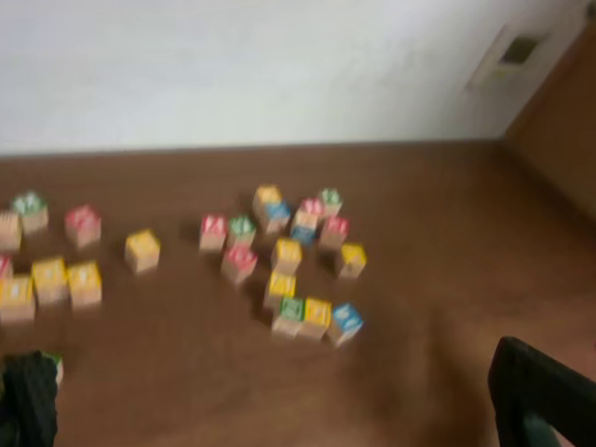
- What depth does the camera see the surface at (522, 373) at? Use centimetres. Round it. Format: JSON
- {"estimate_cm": 8}
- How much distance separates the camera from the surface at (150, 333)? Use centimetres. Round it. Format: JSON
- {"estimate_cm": 43}
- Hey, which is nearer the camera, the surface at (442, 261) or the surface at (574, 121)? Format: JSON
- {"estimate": "surface at (442, 261)"}
